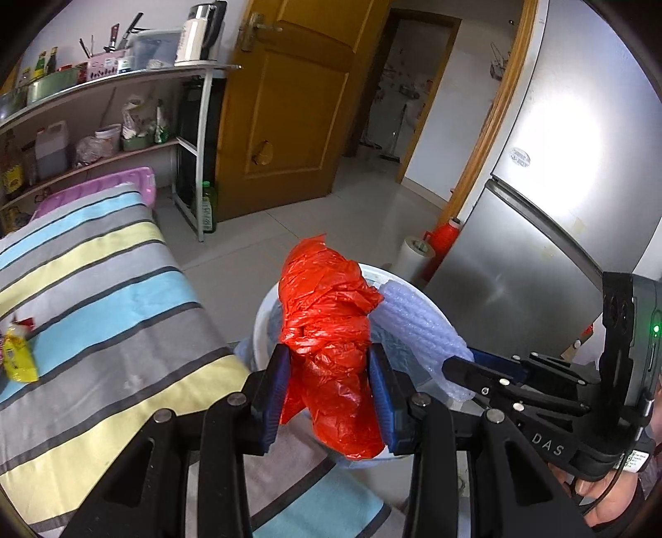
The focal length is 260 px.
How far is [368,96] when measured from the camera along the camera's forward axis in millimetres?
2223

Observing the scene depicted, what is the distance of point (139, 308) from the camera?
16.3cm

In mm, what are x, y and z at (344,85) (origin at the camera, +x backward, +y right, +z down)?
(-1049, 88, -1054)

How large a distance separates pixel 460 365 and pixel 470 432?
3.84 inches

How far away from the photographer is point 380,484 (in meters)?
0.487

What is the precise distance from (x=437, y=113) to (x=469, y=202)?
4.733 ft

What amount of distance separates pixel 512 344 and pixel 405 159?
2.174 metres

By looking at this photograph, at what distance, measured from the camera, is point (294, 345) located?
112 millimetres

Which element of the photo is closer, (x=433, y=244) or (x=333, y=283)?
(x=333, y=283)

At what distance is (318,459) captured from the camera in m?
0.128

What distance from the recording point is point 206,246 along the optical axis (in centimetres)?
98.6

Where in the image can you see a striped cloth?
(104,290)

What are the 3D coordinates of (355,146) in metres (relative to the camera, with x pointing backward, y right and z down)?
(-2.593, 0.315, -1.574)

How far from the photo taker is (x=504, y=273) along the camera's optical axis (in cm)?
55.2

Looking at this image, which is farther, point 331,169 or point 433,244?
point 331,169

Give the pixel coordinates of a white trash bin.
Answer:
(265,315)

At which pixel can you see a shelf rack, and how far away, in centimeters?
[160,146], 77.9 centimeters

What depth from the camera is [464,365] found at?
0.482ft

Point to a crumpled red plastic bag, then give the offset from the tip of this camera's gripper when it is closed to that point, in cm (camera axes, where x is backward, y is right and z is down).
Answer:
(331, 331), offset (2.1, 0.2, -1.4)

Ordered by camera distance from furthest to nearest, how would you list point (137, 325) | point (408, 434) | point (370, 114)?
point (370, 114) → point (137, 325) → point (408, 434)

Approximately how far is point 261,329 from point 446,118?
2.436m
